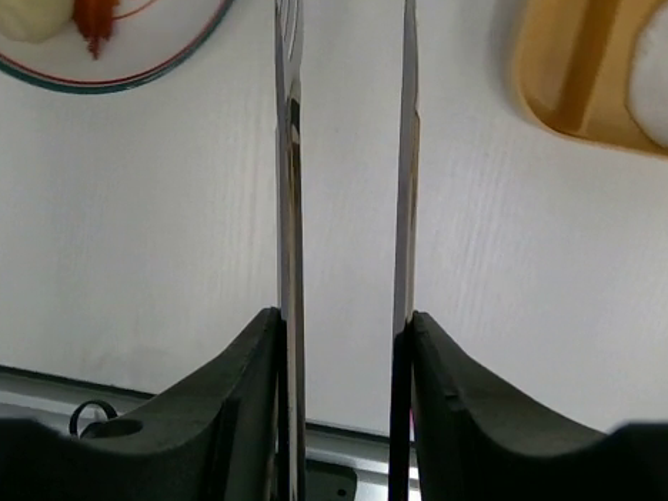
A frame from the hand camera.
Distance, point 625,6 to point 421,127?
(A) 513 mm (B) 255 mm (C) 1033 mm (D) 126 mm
(D)

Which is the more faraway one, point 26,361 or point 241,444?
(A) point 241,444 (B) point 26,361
(B)

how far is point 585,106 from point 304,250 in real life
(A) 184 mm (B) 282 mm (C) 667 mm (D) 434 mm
(A)

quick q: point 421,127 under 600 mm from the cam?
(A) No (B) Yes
(B)

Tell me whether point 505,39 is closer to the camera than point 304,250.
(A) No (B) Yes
(B)

